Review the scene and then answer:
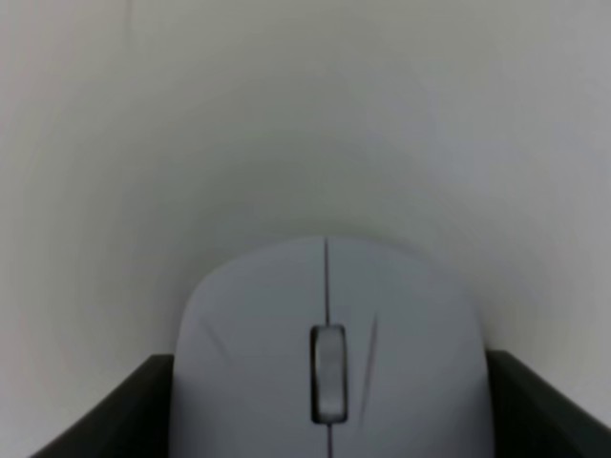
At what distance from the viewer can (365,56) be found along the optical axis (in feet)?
0.334

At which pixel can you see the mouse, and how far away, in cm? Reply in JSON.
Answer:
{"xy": [248, 354], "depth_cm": 9.7}

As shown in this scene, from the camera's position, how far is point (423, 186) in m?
0.108

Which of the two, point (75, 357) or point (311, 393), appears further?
point (75, 357)

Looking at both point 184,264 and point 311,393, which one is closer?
point 311,393

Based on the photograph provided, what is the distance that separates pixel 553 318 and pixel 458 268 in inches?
0.81

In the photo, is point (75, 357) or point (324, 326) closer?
point (324, 326)

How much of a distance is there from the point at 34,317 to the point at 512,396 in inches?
3.64

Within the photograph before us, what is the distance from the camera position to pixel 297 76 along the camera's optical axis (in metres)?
0.103

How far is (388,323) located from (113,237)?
0.184 ft

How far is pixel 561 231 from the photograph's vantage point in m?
0.109

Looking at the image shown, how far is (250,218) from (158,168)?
0.064 feet

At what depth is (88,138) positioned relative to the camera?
0.359 feet

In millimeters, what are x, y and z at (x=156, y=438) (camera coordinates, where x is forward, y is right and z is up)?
(97, -25, -35)

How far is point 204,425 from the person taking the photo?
0.314 feet

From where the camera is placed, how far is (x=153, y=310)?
0.393 ft

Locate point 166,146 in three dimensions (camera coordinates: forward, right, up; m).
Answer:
(0.109, -0.026, 0.015)

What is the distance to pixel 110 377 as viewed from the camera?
4.86 inches
